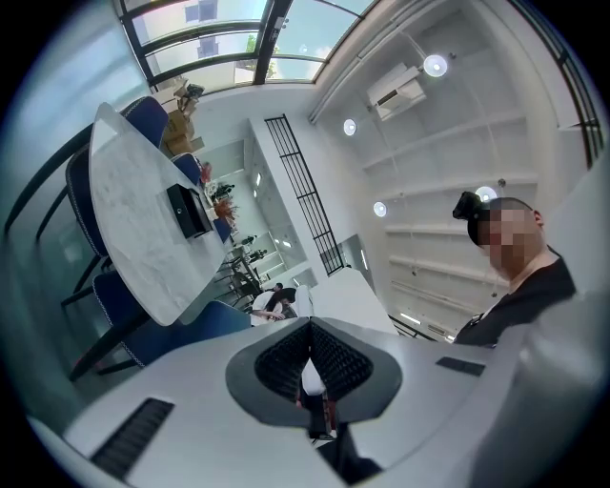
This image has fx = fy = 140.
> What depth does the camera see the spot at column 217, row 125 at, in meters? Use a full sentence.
The depth at the spot at column 217, row 125 is 3.10 m.
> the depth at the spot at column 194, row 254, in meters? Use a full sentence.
The spot at column 194, row 254 has a depth from the camera of 0.53 m.
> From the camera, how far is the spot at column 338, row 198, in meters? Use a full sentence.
The distance between the lens and the spot at column 338, row 198 is 4.93 m.
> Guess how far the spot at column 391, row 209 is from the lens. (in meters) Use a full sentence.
The range from the camera to the spot at column 391, row 209 is 4.99 m.
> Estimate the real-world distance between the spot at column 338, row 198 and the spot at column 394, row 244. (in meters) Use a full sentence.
The straight-line distance between the spot at column 338, row 198 and the spot at column 394, row 244 is 3.08 m.
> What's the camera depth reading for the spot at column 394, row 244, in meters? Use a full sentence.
The camera is separated from the spot at column 394, row 244 by 5.53 m.
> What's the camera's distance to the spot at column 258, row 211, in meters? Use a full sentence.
Measured from the camera, the spot at column 258, row 211 is 5.78 m away.
